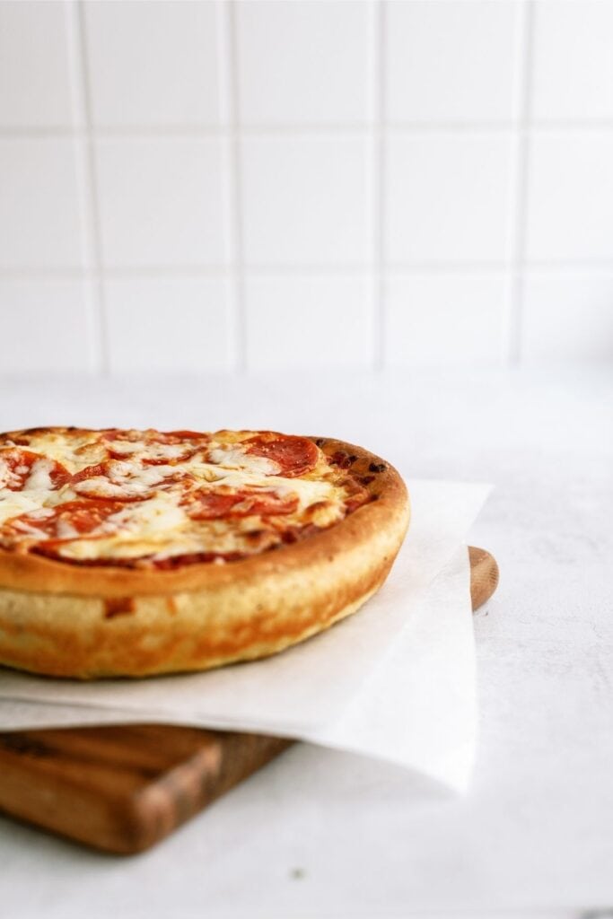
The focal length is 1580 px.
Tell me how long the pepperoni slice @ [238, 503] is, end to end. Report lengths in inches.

1.7 in.

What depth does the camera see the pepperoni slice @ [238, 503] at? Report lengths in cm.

61.6 cm.

